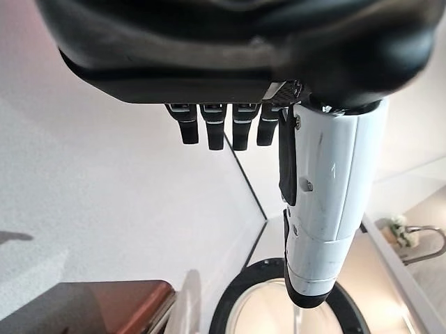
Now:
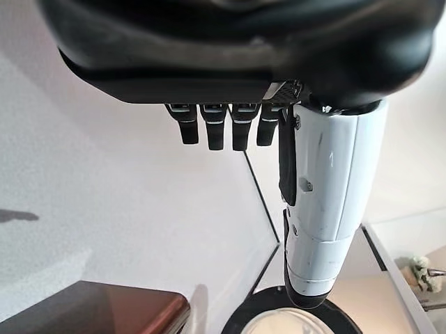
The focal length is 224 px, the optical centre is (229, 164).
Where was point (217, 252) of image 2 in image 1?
[206, 236]
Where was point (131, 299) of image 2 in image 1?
[113, 294]
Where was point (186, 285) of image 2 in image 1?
[176, 272]
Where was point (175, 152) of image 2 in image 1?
[149, 140]
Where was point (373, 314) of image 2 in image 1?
[357, 274]
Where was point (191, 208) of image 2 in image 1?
[173, 196]
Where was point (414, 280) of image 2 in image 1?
[393, 239]
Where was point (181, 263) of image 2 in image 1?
[169, 251]
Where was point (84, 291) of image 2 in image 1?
[67, 293]
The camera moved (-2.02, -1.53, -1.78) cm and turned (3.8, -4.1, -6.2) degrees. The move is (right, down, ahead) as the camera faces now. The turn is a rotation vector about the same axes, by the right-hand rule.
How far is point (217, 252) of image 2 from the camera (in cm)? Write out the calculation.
In image 1: (206, 236)
Lens distortion: small
With the camera's turn undone = (206, 236) rotated by (-3.8, 4.1, 6.2) degrees = (213, 250)
Disparity in x = 213 - 217 = -4 px, too small to triangulate
Estimated depth ~ 103.8 cm
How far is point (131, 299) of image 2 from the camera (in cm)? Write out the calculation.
In image 1: (113, 294)
Lens distortion: small
With the camera's turn undone = (113, 294) rotated by (-3.8, 4.1, 6.2) degrees = (115, 297)
Disparity in x = 115 - 131 = -16 px
Pixels from centre = 115 - 229 = -114 px
Depth = (focal length * move right - pixels from centre * move ahead) / disparity = (224 * (-2.02) - (-114) * (-1.78)) / (-16) = (-452.48 - 202.92) / (-16) = -655.4 / (-16) = 41.0 cm
